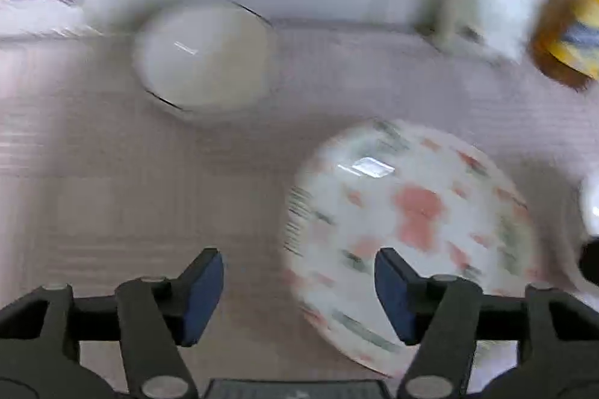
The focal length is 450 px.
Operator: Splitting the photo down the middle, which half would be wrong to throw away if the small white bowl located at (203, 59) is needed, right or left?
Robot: Left
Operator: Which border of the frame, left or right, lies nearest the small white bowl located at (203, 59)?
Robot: Left
